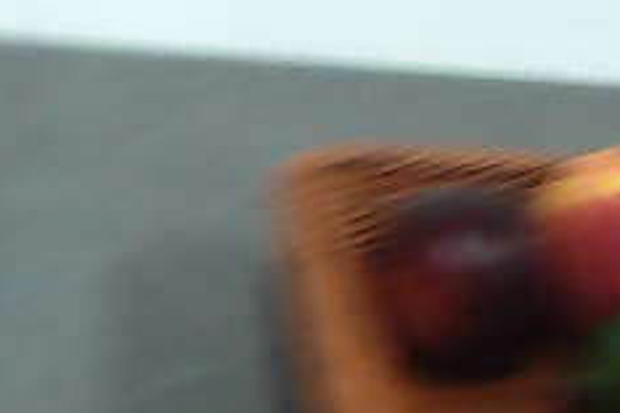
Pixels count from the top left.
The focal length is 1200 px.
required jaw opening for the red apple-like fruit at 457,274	5 cm
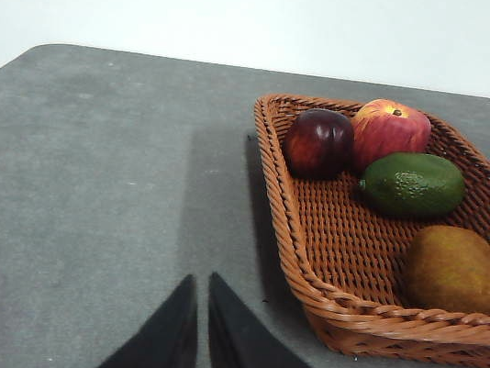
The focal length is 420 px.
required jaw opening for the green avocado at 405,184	5 cm
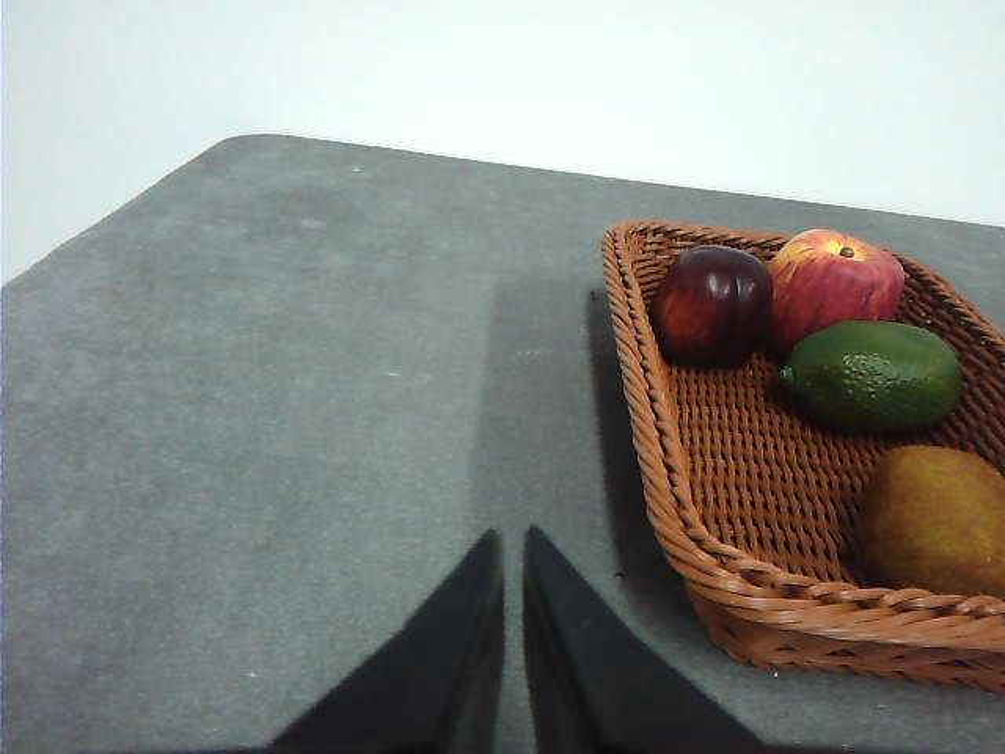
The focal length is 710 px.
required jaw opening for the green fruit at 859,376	5 cm
